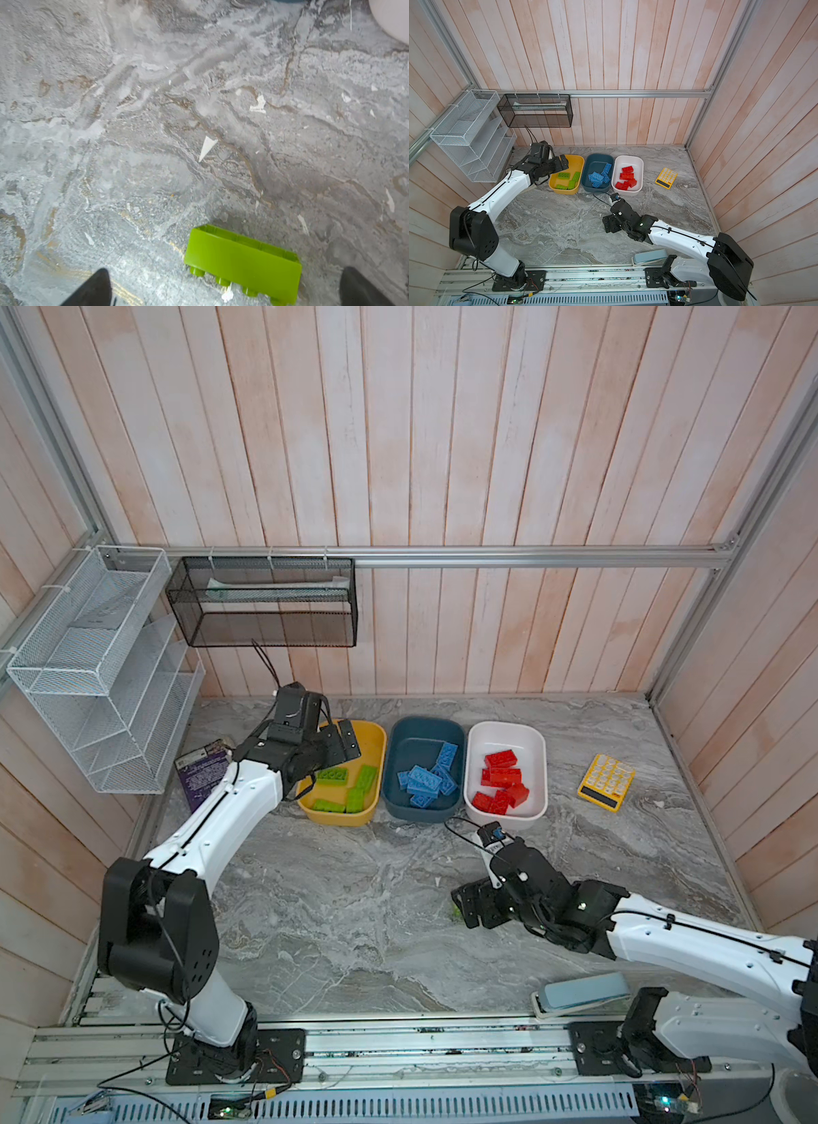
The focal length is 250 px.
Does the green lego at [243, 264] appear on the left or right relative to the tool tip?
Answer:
right
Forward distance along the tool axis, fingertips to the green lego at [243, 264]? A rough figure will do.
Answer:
around 3 cm
